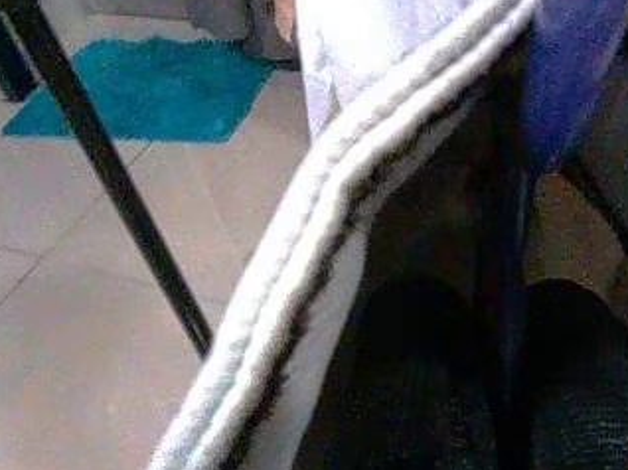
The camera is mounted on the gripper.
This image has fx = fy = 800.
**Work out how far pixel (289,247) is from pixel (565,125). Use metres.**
Around 0.023 m.

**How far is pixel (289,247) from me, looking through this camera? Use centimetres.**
Its depth is about 6.2 cm.

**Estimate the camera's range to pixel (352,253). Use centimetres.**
6.3 cm.

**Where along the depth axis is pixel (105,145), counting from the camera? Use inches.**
About 23.8 in.

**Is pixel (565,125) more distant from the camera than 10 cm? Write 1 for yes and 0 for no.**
0

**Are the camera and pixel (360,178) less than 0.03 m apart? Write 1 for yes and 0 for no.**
0

